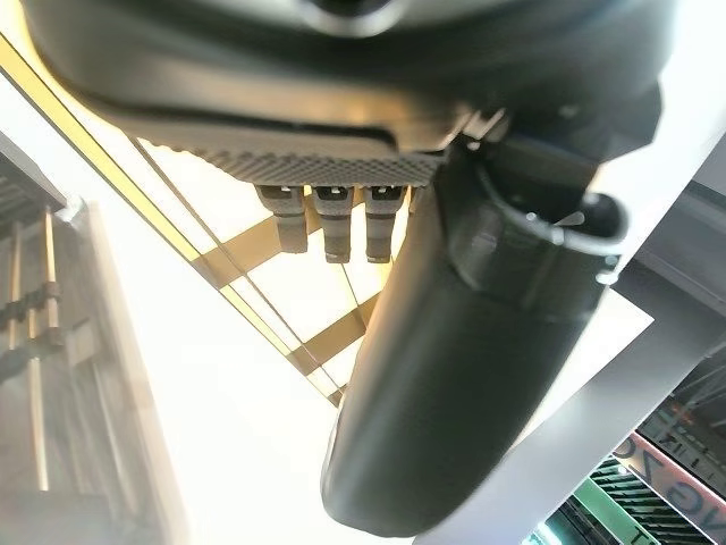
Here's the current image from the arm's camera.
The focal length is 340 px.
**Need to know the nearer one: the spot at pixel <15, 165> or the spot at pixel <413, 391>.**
It looks like the spot at pixel <413, 391> is nearer.

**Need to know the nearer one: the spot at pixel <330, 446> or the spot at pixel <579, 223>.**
It looks like the spot at pixel <579, 223> is nearer.

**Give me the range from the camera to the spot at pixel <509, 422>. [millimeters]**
Its depth is about 73 millimeters.

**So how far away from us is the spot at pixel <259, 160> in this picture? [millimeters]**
Roughly 69 millimeters from the viewpoint.

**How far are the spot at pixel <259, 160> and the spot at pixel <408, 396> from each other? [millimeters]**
That's roughly 57 millimeters.

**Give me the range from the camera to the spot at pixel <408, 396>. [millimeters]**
The camera is 73 millimeters from the spot at pixel <408, 396>.

